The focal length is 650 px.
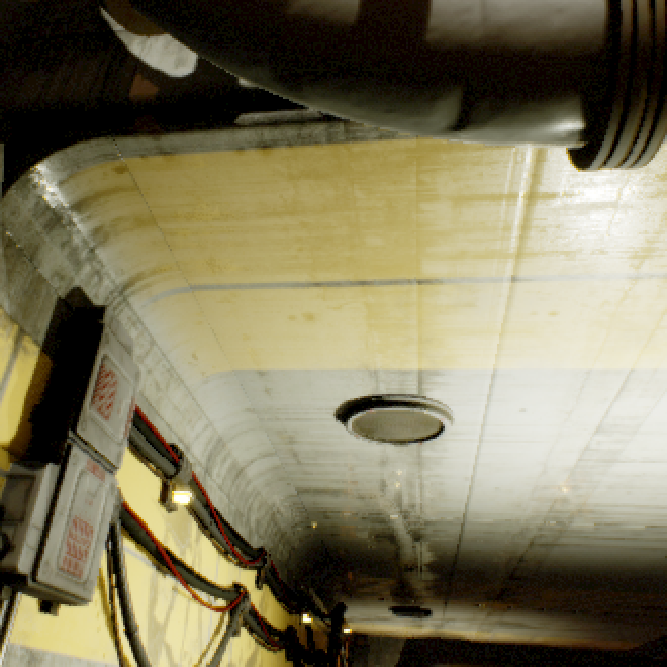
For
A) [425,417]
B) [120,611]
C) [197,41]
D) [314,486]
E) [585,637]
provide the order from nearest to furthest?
1. [197,41]
2. [120,611]
3. [425,417]
4. [314,486]
5. [585,637]

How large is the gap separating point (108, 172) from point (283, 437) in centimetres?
335

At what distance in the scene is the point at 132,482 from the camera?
3.82 m

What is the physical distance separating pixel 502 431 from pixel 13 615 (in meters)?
3.71

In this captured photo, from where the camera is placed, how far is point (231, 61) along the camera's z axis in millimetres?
1907

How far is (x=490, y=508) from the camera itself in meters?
7.17

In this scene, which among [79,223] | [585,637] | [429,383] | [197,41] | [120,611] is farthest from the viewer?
[585,637]

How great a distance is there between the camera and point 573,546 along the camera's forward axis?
27.6 feet

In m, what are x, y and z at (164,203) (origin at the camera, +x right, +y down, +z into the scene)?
(-0.81, -0.63, 2.95)

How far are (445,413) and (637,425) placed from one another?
1402mm

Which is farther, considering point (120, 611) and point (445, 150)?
point (120, 611)

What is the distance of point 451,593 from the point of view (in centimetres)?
1187

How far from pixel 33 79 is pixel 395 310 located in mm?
2216

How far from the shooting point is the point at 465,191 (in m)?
2.83

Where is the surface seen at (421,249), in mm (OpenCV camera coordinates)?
(422, -433, 3220)

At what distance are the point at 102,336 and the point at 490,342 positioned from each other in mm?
2276

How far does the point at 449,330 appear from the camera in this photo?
392 cm

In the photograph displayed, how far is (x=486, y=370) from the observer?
14.3 ft

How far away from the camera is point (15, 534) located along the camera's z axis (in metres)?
2.46

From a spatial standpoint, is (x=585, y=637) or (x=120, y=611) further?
(x=585, y=637)

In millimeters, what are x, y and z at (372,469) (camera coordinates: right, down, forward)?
(334, 1225, 6281)

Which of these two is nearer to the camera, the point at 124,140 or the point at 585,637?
the point at 124,140

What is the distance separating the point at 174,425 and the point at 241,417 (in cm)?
81
